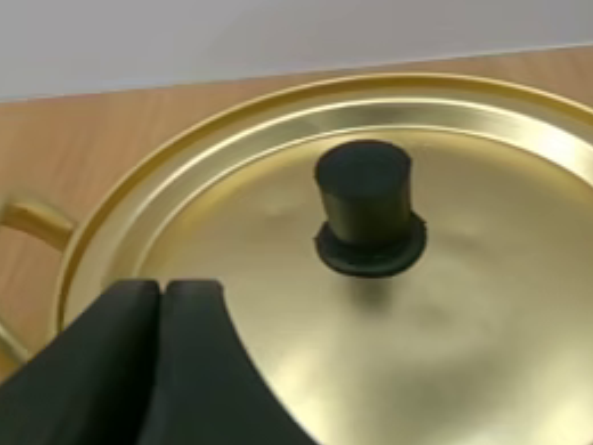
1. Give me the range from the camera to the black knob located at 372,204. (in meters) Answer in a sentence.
The depth of the black knob located at 372,204 is 0.209 meters.
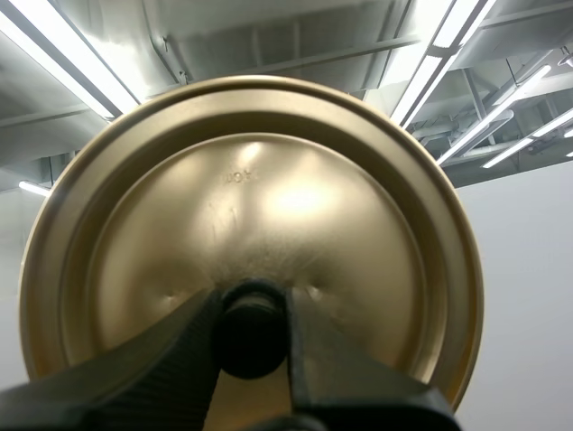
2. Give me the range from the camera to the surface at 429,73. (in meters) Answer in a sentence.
The depth of the surface at 429,73 is 2.122 meters.
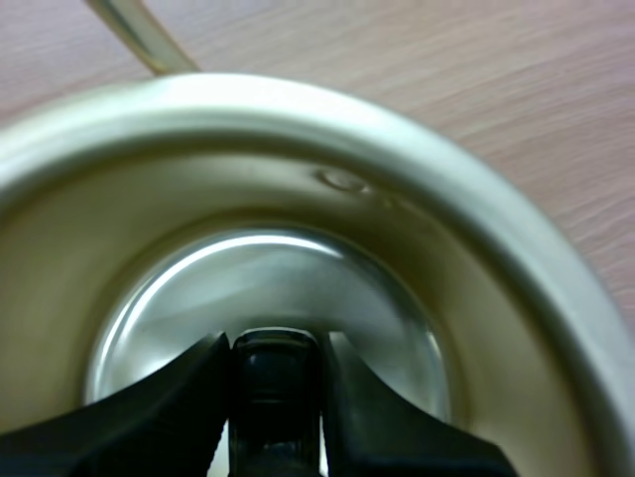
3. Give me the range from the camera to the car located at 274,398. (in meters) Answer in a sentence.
The depth of the car located at 274,398 is 0.105 meters.
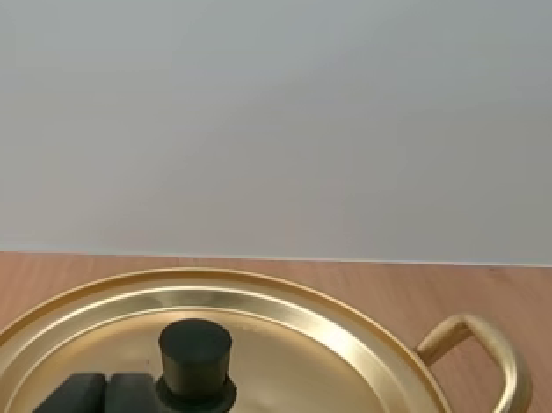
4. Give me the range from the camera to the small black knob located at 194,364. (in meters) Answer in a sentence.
The depth of the small black knob located at 194,364 is 0.210 meters.
